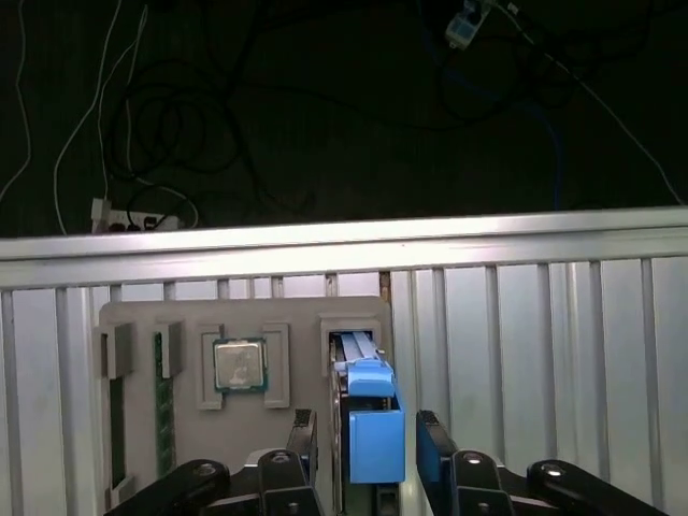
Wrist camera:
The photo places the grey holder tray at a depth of 12.0 inches.
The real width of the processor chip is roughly 1.4 inches.
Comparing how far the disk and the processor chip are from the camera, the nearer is the disk.
